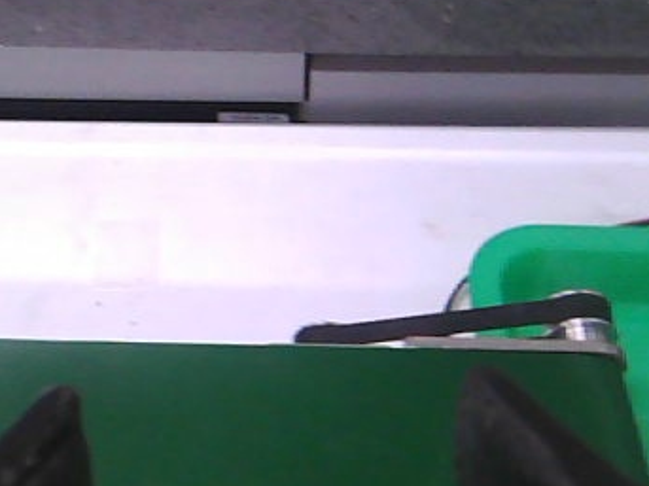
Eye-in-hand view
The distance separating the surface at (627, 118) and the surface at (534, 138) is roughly 2 in.
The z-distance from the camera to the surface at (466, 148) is 20 in.
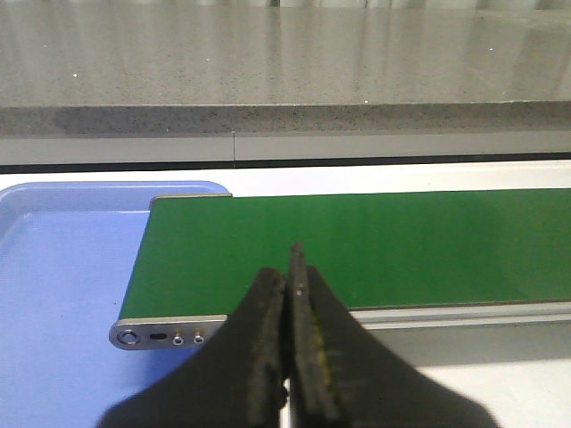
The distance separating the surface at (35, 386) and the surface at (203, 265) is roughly 6 in.
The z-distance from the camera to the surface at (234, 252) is 14 in.
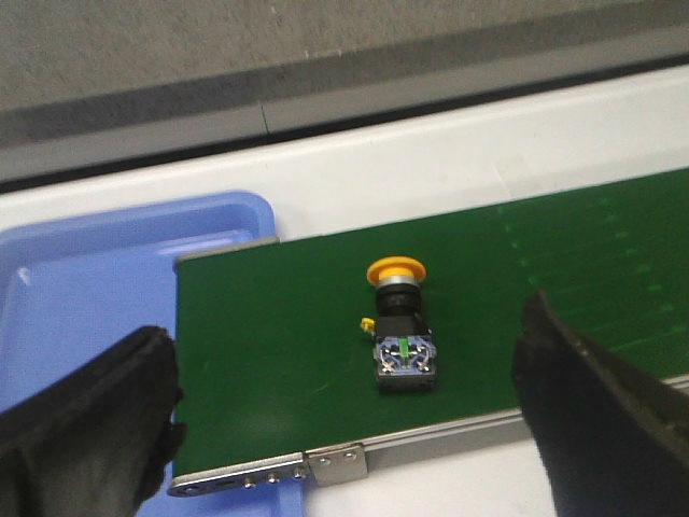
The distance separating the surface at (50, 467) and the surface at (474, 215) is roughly 14 in.
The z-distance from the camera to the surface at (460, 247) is 15 in.
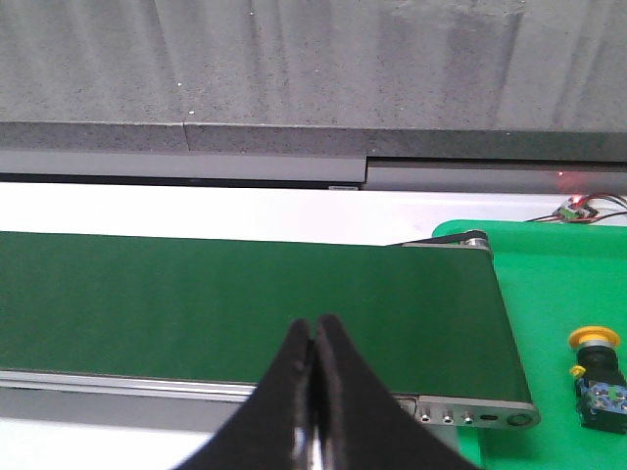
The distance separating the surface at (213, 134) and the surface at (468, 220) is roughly 12 in.
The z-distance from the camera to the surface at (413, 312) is 15 in.
